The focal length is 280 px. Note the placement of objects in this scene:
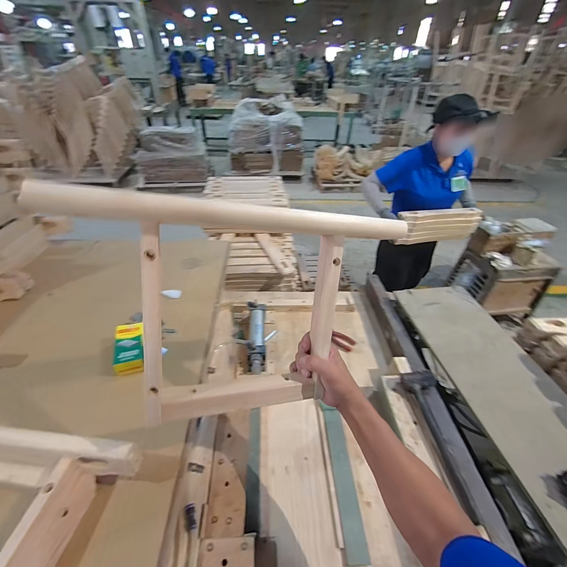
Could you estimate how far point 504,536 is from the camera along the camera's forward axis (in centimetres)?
54.4

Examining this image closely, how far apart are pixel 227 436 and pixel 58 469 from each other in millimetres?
328

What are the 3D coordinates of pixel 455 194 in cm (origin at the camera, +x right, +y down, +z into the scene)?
(93.0, -48.0, 149.2)

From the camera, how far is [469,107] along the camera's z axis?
3.885 feet

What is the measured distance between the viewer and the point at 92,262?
1106mm

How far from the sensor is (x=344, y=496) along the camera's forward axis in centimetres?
62.7

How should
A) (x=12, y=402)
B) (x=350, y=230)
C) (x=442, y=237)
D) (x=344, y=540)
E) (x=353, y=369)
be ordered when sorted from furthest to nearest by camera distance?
(x=442, y=237) → (x=353, y=369) → (x=12, y=402) → (x=344, y=540) → (x=350, y=230)

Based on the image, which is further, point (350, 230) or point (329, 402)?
point (329, 402)

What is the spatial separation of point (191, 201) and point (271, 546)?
2.204 ft

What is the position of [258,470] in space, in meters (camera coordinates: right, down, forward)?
(-0.059, 0.446, 0.659)

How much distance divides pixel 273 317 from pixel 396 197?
102.3cm

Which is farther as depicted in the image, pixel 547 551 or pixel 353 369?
pixel 353 369

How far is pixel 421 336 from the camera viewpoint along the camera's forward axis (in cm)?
87.2

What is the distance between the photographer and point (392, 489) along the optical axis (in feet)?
1.328

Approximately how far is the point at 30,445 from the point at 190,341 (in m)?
0.364

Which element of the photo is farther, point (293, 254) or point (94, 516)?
point (293, 254)

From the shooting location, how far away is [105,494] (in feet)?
1.637

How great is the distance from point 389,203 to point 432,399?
118.9 centimetres

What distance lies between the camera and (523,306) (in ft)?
6.842

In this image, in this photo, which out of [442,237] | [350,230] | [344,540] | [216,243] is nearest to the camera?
[350,230]

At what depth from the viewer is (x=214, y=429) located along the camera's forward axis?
0.681m

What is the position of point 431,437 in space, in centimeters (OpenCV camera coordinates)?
(36.0, 37.6, 67.4)

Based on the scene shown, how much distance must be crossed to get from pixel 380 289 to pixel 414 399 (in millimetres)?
458
